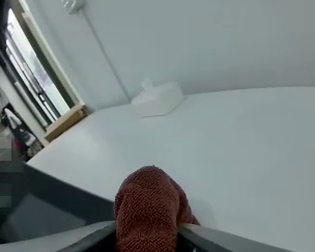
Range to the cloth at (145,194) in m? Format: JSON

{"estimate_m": 0.086}

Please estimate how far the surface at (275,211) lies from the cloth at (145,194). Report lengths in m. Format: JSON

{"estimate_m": 0.112}

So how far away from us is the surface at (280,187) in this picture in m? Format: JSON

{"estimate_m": 0.119}

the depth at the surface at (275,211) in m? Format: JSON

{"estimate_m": 0.103}

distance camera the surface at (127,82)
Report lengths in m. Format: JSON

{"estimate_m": 0.623}

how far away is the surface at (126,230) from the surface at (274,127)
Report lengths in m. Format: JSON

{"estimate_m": 0.213}

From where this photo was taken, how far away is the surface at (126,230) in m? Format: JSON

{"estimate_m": 0.072}

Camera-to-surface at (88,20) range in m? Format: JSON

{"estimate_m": 0.542}

